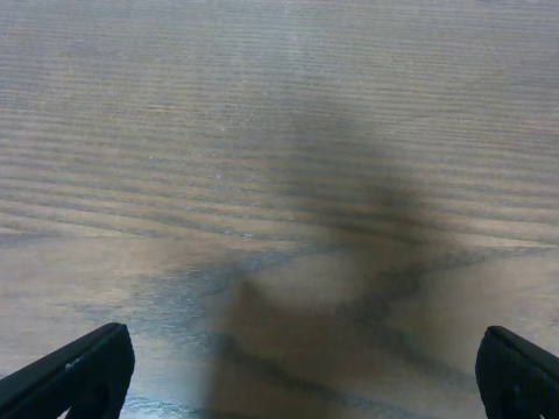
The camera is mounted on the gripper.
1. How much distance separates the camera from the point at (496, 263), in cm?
18.1 cm
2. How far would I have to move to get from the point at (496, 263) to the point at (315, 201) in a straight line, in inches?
3.8 in
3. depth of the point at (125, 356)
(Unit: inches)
3.8 in
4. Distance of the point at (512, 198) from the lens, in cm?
19.5 cm
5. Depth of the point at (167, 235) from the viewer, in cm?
19.4 cm
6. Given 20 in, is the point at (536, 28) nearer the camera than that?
Yes
